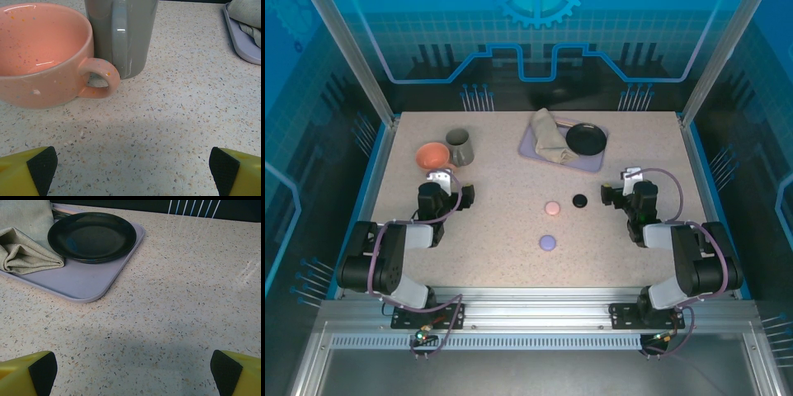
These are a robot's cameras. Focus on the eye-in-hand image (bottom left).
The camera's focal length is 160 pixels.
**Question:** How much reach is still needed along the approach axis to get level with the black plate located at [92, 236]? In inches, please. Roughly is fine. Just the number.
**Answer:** 9

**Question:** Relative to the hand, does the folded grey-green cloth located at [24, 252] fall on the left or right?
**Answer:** left

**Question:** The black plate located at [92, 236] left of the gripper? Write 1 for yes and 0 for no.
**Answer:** 1

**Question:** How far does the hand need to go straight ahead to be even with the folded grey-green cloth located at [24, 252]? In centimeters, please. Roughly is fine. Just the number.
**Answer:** 16

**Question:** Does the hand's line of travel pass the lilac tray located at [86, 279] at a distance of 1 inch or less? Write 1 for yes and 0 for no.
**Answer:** 0

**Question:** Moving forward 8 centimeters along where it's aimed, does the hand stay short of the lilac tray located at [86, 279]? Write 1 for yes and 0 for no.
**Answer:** 1

